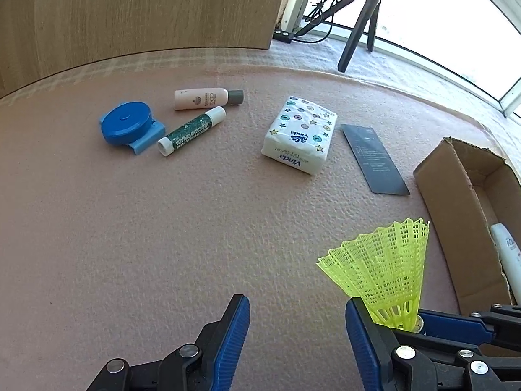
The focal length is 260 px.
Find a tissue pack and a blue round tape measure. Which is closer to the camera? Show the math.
Tissue pack: pixel (301, 134), depth ≈ 20.7 cm
Blue round tape measure: pixel (127, 126), depth ≈ 17.1 cm
Depths: 17.1 < 20.7
Closer: blue round tape measure
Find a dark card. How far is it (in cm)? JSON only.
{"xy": [375, 159], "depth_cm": 26.2}
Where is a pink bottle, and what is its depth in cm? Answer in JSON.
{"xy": [207, 98], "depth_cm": 21.5}
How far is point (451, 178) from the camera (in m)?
0.214
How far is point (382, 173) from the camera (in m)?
0.256
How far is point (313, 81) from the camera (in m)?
0.302
